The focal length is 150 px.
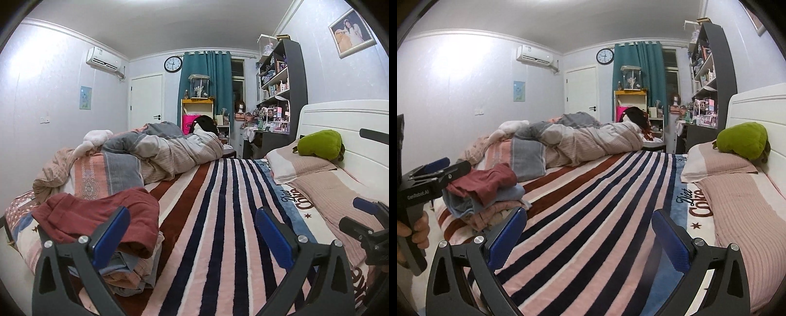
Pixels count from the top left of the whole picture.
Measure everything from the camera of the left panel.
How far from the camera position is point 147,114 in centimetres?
321.5

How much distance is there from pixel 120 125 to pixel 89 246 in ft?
11.532

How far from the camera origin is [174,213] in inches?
21.74

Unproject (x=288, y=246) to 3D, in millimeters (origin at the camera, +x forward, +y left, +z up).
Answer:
(64, -56, -48)

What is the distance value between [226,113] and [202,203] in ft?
8.363

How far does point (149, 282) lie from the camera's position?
0.762 ft

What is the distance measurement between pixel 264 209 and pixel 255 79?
3365 mm

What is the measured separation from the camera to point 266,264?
28.8 cm

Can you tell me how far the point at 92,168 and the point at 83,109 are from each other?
2199mm

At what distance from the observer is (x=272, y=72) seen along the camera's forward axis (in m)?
1.672

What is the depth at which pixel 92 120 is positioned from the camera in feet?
7.189

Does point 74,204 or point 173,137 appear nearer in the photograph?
point 74,204

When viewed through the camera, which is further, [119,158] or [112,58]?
[112,58]

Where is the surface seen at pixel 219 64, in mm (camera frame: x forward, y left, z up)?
(2574, -549, 2060)

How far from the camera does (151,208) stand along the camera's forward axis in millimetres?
265

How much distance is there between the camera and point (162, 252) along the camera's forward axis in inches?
13.66

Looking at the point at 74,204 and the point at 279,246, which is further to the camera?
the point at 74,204
